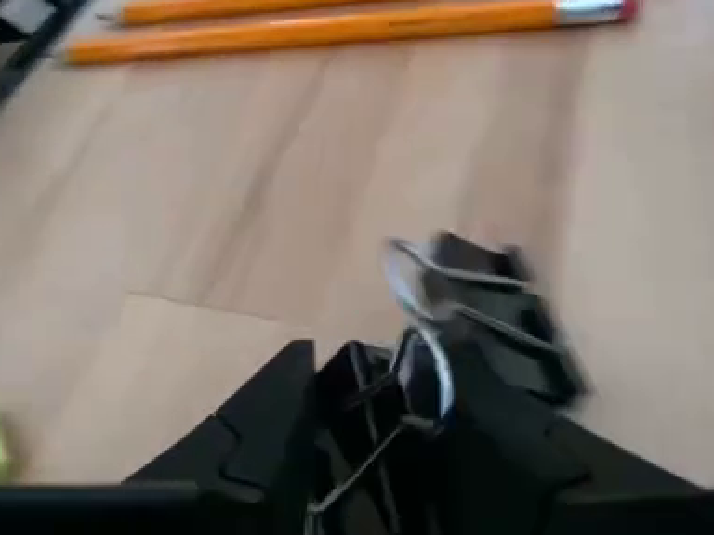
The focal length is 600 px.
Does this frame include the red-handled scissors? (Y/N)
N
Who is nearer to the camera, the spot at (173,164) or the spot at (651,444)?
The spot at (651,444)
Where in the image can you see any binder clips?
(476,326)
